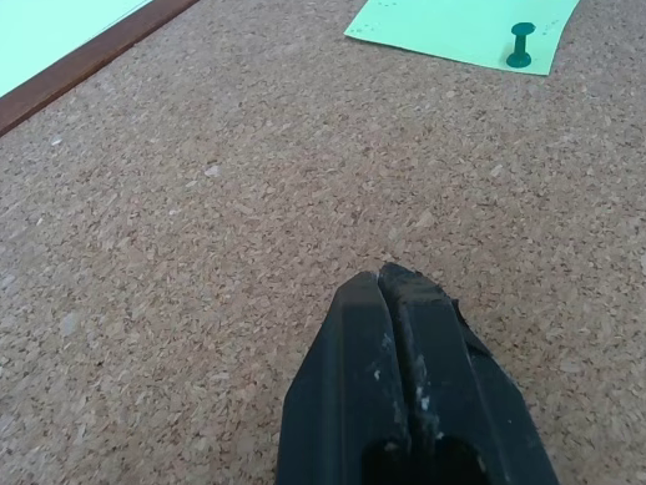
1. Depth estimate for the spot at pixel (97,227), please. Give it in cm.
13.1 cm
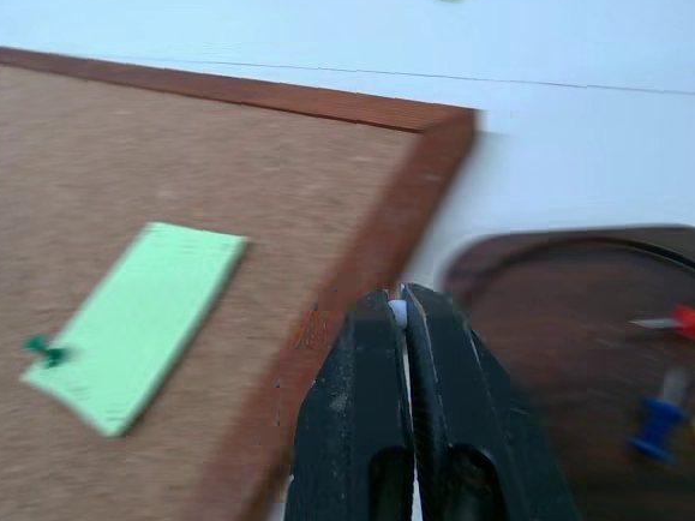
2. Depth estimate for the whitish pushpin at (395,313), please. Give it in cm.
9.1 cm
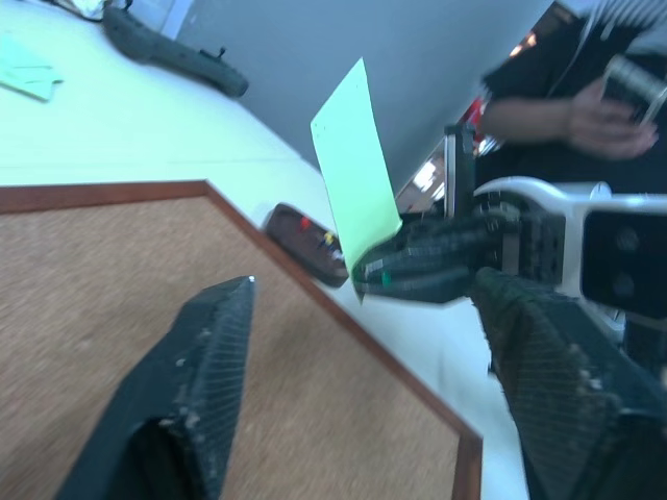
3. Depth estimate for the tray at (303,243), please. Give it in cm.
37.9 cm
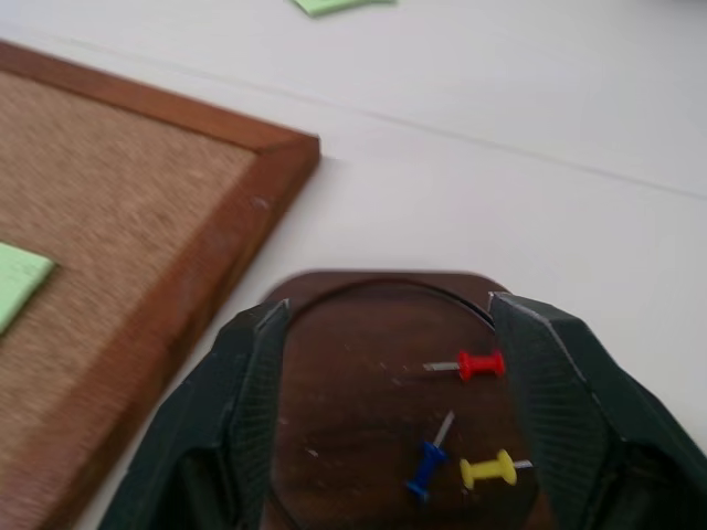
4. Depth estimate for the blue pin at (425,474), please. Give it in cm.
12.1 cm
